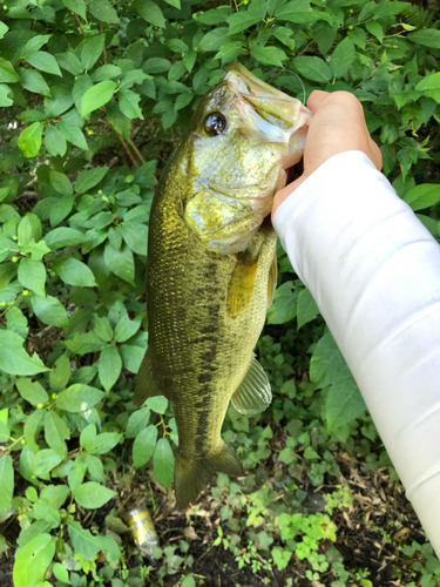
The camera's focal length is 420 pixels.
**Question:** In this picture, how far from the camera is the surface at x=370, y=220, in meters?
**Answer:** 0.258 meters.

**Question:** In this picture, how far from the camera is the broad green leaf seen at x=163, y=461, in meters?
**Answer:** 0.474 meters.

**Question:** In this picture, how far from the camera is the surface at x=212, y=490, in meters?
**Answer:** 0.650 meters.

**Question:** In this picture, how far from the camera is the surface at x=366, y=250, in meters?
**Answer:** 0.254 meters.

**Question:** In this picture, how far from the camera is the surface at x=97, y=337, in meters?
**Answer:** 0.484 meters.

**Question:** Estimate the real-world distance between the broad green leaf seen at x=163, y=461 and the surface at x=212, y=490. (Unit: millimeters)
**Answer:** 217 millimeters.

